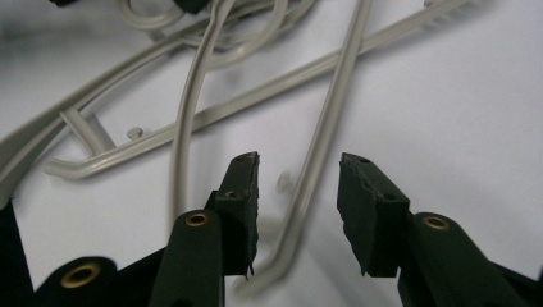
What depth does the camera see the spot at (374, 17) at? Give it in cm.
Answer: 22.1cm
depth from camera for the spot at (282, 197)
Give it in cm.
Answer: 15.9cm
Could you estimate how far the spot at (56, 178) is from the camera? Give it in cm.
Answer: 18.8cm
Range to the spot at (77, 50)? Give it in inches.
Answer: 10.1in
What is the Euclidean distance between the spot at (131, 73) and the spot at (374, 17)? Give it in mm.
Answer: 200mm
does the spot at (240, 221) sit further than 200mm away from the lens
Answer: No
